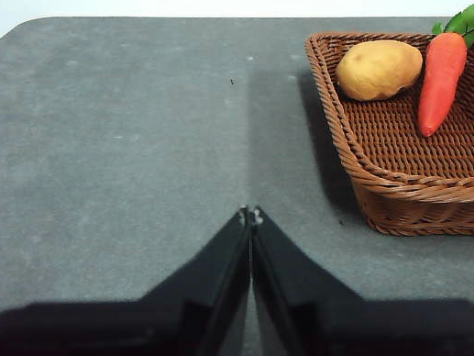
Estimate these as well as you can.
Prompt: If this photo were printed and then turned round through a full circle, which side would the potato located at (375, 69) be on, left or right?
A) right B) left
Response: A

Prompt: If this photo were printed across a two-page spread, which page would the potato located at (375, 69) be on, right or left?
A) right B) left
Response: A

